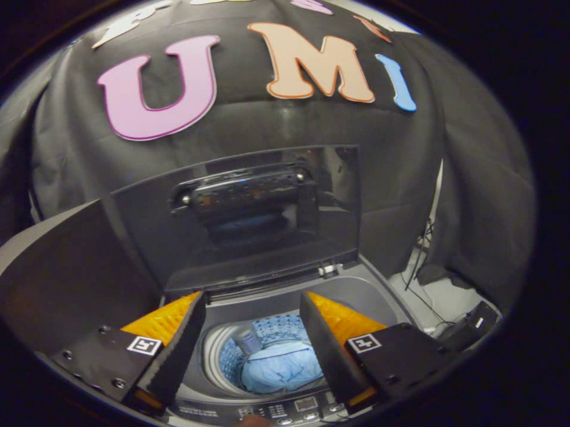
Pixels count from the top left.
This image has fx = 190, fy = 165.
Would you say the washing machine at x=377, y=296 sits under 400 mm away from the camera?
Yes
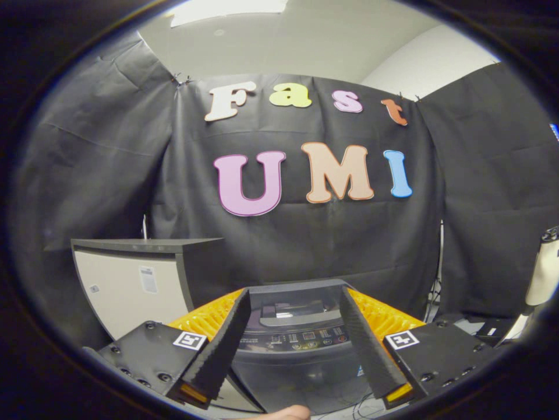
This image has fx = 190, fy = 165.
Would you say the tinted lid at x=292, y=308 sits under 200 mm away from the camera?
No
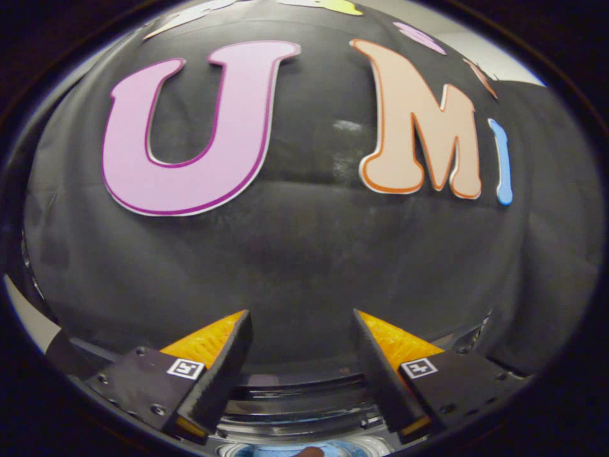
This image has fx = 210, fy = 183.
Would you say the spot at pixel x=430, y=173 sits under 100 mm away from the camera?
No
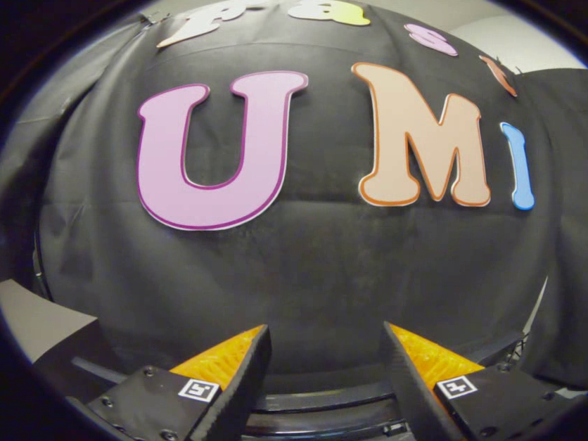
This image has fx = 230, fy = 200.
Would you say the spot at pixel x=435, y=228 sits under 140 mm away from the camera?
No
